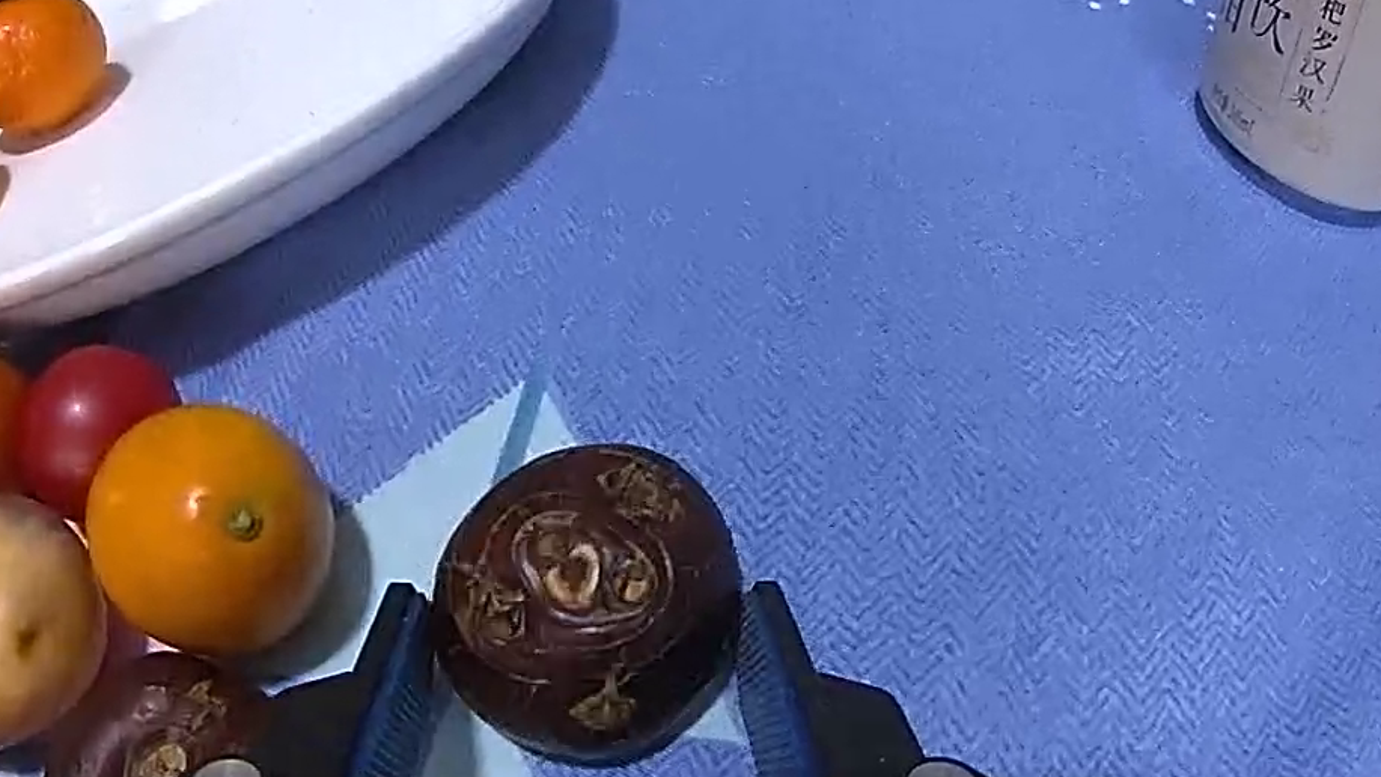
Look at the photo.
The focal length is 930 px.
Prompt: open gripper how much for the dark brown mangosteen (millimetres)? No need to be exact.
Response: 40

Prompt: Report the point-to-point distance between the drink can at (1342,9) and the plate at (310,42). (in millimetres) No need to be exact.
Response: 263

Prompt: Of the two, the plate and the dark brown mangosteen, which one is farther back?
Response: plate

